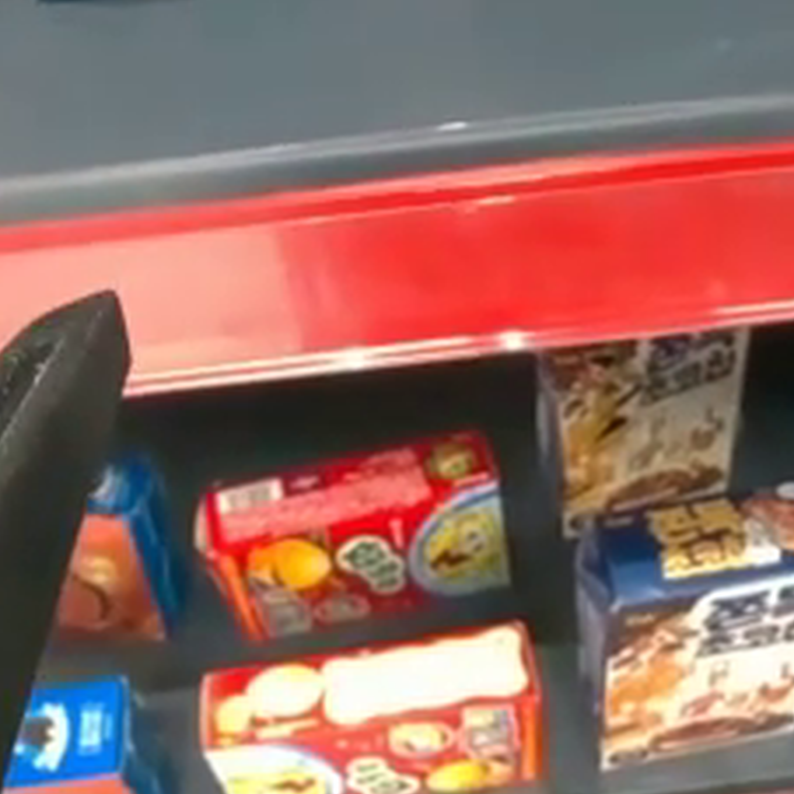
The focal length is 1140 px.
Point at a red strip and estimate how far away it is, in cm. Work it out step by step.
Position in the image: (435, 267)
Edges: (468, 174), (487, 348)
Size in the image = sqrt((487 - 468)^2 + (348 - 174)^2) = 175 px
True size: about 4.0 cm
Depth = focal length * true size / size in the image = 1140 * 4.0 / 175 = 26.1 cm
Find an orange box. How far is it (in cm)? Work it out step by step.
Position in the image: (358, 729)
Edges: (208, 754), (539, 700)
Size in the image = sqrt((539 - 208)^2 + (754 - 700)^2) = 335 px
True size: about 15.4 cm
Depth = focal length * true size / size in the image = 1140 * 15.4 / 335 = 52.4 cm
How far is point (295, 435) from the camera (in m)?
0.660
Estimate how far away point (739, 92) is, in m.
0.255
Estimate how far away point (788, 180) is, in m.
0.253
